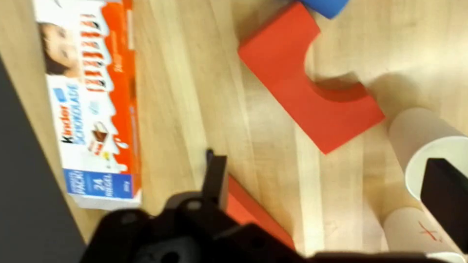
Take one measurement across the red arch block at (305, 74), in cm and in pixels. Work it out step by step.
True span: about 14.7 cm
Opposite edges: (266, 24), (354, 136)
Apparent span = sqrt((354 - 266)^2 + (136 - 24)^2) = 142 px
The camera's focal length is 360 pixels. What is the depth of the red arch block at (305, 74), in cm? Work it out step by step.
Depth = focal length * true span / apparent span = 360 * 14.7 / 142 = 37.3 cm
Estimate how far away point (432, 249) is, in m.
0.396
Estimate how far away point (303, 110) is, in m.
0.362
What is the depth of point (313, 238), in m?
0.490
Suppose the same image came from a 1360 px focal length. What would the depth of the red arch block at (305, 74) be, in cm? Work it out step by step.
Depth = focal length * true span / apparent span = 1360 * 14.7 / 142 = 140.8 cm
